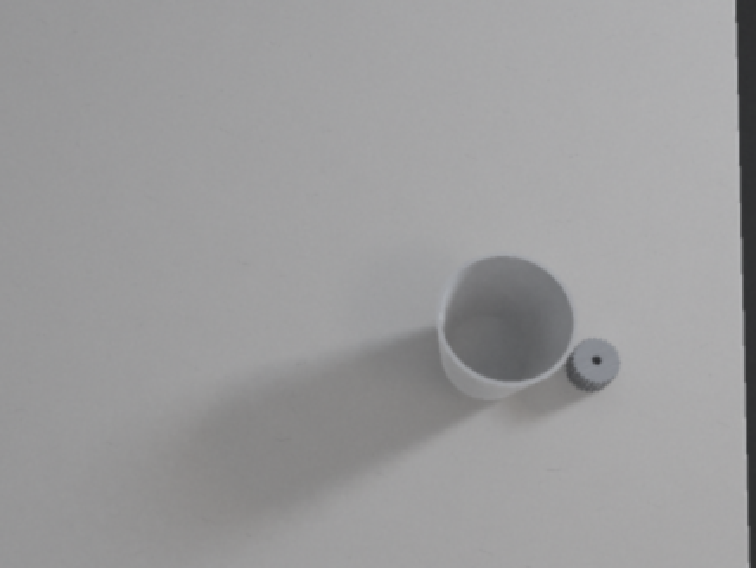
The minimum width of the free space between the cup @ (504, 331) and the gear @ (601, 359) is 2 cm.
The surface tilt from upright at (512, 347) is 90°.
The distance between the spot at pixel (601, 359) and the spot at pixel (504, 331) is 7 cm.
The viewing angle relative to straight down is 21°.
